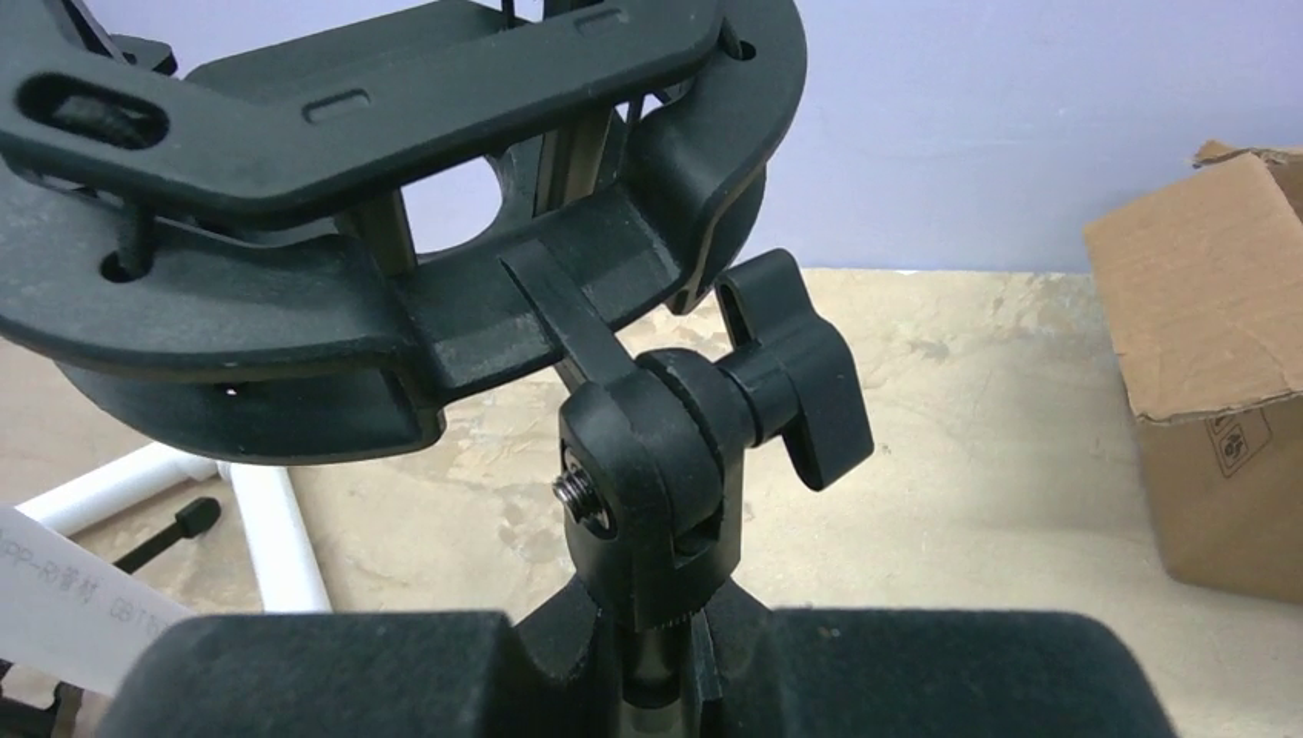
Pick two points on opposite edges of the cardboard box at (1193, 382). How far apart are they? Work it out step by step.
True span ≈ 17.3 cm
Edge pixels: (1193, 174), (1193, 583)
Span in the image = 583 - 174 = 409 px
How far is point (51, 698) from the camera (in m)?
0.299
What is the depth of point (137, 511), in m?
0.360
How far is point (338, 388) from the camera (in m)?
0.078
